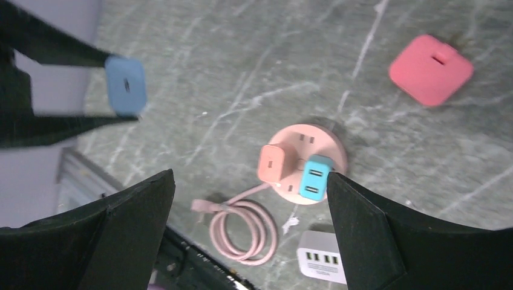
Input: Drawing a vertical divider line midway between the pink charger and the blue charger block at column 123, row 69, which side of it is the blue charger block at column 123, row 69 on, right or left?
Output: Left.
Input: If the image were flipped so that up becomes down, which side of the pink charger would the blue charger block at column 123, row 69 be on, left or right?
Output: Left.
